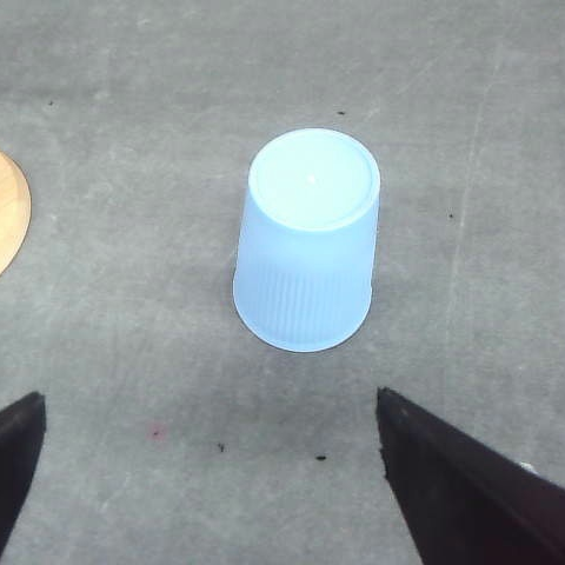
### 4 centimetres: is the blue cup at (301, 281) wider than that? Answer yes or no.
Yes

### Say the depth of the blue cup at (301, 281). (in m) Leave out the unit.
0.250

